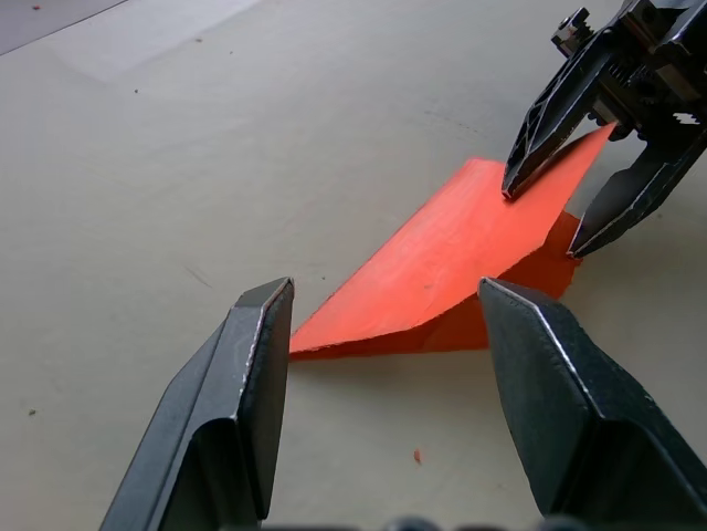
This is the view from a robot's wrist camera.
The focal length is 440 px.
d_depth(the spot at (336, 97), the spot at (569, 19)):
5.9 cm
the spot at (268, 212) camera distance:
20.2 cm
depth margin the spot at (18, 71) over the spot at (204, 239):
4.9 cm
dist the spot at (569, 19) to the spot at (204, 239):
18.7 cm
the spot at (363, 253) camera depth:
19.4 cm
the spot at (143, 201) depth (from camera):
19.6 cm
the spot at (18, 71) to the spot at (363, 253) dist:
21.7 cm
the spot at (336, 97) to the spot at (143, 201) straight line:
12.1 cm
